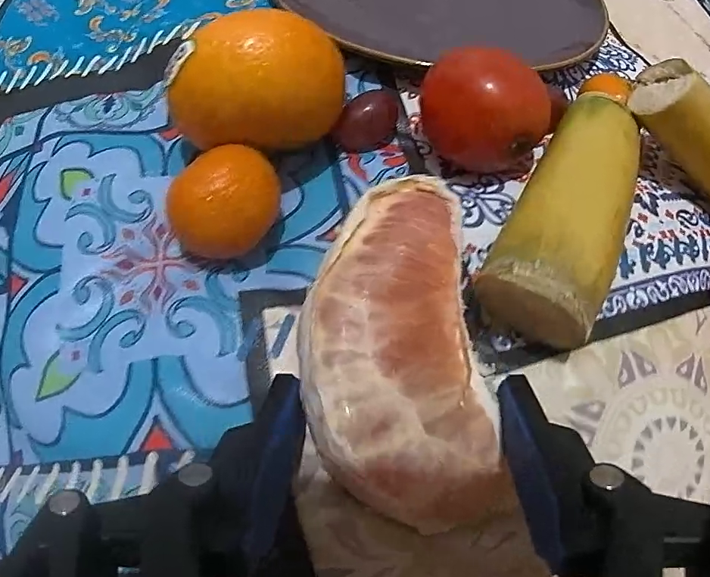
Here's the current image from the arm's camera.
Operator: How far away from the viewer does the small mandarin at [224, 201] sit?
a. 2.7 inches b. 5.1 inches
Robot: b
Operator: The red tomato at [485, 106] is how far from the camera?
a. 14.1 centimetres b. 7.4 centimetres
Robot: a
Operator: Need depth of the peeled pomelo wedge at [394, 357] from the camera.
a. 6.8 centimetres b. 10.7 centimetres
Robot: b
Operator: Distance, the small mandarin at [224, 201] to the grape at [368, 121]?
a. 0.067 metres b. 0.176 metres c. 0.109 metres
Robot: a
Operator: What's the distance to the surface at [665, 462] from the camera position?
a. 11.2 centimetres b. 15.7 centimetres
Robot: a
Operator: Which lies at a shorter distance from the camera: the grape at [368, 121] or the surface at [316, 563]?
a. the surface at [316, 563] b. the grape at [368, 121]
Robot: a
